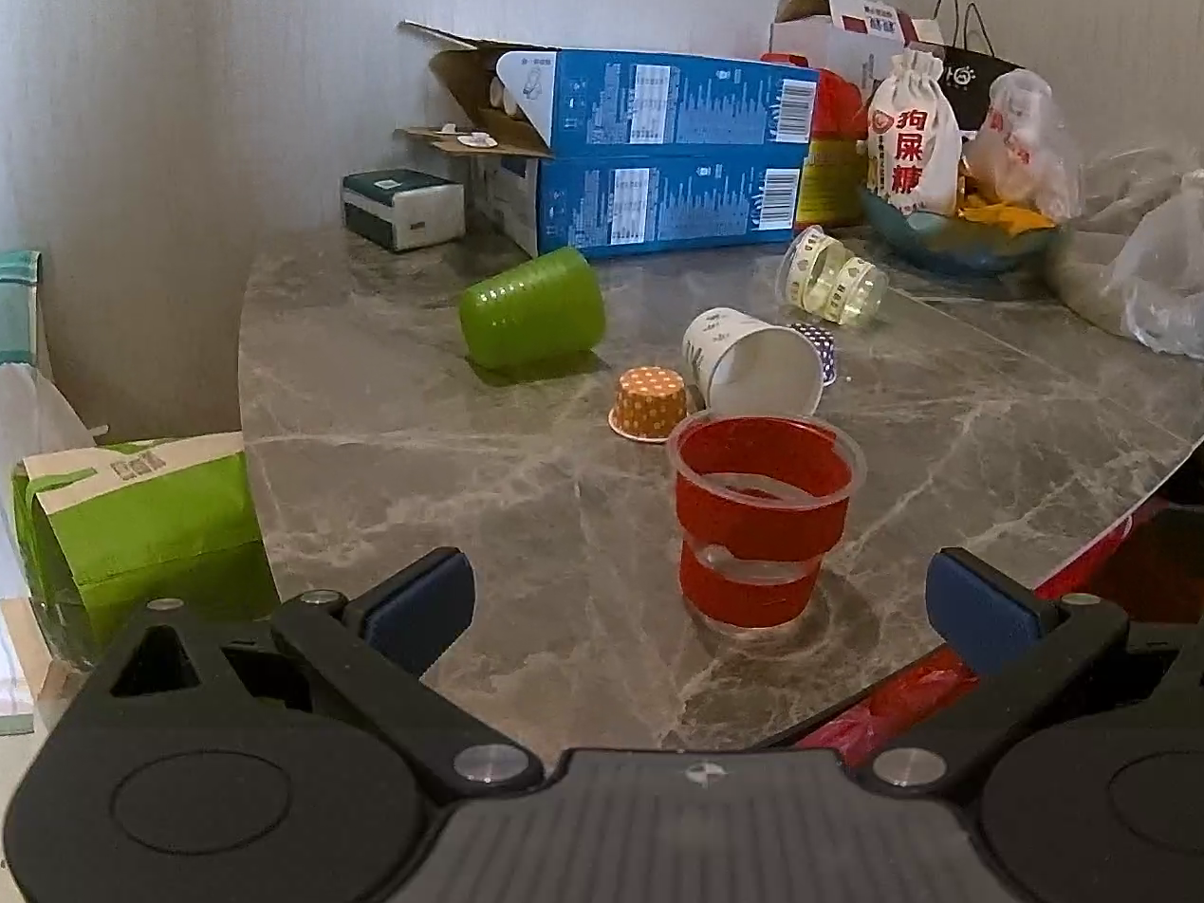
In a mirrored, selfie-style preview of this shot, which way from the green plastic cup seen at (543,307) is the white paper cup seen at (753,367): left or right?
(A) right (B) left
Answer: B
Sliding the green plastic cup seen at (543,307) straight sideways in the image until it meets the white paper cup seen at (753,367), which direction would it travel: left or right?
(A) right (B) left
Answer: A
